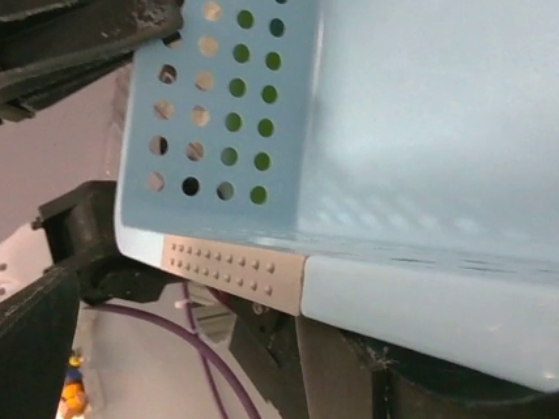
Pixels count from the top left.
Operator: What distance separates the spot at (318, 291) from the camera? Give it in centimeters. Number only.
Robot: 11
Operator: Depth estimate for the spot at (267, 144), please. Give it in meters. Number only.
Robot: 0.25
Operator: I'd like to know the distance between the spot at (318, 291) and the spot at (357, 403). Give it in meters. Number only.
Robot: 0.03
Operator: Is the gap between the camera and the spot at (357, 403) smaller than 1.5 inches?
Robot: No.
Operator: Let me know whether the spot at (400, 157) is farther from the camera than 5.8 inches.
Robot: Yes.
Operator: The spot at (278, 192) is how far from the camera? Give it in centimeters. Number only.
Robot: 25
